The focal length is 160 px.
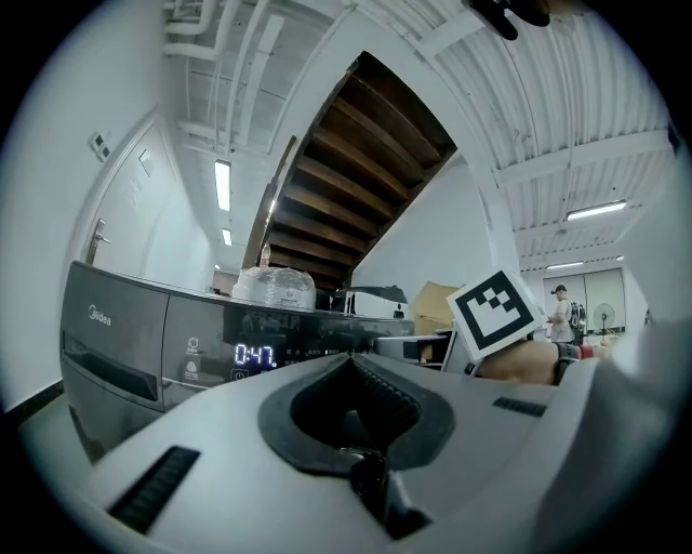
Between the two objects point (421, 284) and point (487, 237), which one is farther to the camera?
point (421, 284)

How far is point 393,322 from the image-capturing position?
0.876 ft

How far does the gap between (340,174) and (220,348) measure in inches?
63.19

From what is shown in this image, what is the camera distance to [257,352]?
0.494 feet

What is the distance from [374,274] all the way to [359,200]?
0.915 m

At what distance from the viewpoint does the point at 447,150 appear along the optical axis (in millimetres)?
1285

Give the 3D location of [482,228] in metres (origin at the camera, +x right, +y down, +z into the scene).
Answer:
(1.140, -0.391, 1.119)

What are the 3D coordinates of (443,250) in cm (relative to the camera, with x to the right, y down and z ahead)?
(89.5, -23.0, 138.2)

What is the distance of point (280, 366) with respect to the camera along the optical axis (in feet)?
0.523

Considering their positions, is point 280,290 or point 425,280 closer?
point 280,290

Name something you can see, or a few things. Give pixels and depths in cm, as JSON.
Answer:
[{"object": "display", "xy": [254, 354], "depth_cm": 14.8}]

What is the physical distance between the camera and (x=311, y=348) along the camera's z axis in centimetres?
18.2

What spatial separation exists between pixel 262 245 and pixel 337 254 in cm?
93.8

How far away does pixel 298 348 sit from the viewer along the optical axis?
174mm

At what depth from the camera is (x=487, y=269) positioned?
105.5cm

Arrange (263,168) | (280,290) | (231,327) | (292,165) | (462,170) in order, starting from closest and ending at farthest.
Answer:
(231,327) < (280,290) < (292,165) < (462,170) < (263,168)

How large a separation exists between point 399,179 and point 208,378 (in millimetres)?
1932

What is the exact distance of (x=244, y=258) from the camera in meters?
1.616
